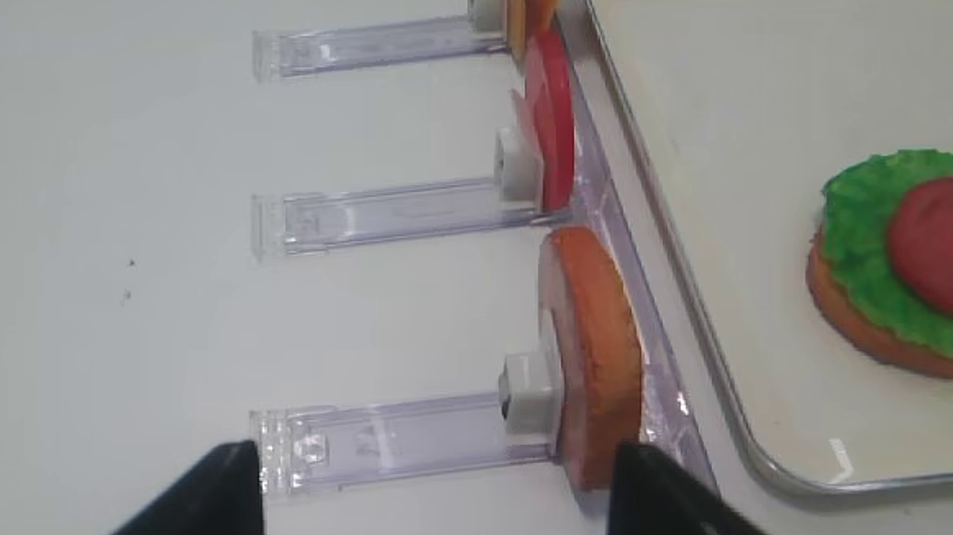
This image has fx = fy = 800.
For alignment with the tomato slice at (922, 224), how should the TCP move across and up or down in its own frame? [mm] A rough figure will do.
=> right: 218, then down: 34
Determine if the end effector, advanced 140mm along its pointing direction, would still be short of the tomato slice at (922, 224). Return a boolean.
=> True
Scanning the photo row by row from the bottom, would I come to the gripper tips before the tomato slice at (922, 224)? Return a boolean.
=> True
